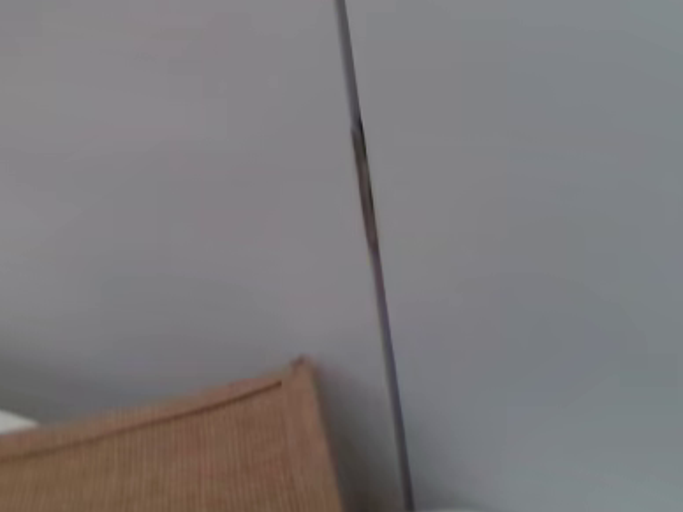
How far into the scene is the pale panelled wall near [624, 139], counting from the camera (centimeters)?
Approximately 33 cm.
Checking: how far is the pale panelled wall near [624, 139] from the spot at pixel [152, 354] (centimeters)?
roughly 26 cm
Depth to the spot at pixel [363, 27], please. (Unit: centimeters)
The camera is 35 cm from the spot at pixel [363, 27].
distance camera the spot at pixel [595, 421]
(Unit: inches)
It's 15 in away.
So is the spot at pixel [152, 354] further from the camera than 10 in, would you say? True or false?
true
